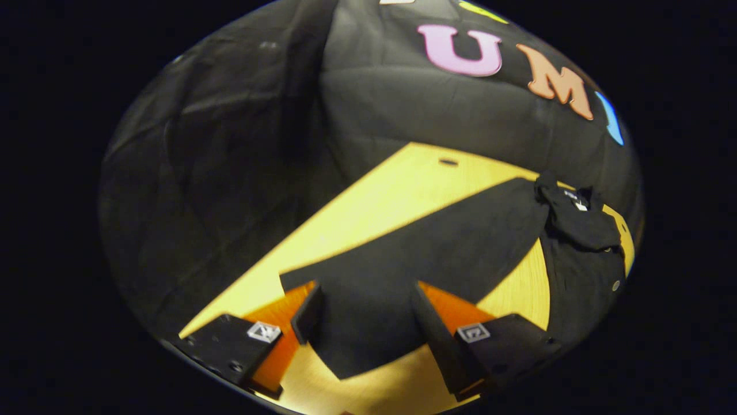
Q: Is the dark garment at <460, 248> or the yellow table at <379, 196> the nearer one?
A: The dark garment is closer to the camera.
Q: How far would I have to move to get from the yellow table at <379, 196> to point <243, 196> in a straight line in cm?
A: That's roughly 36.7 centimetres.
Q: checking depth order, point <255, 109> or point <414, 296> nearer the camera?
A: The closer one is point <414, 296>.
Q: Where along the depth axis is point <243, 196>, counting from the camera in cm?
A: Looks like 40.1 centimetres.
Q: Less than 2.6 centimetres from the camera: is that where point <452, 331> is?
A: No.
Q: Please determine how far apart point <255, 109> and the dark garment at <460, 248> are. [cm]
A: The distance is about 56.5 centimetres.
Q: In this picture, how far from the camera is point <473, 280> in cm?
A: Approximately 14.5 centimetres.
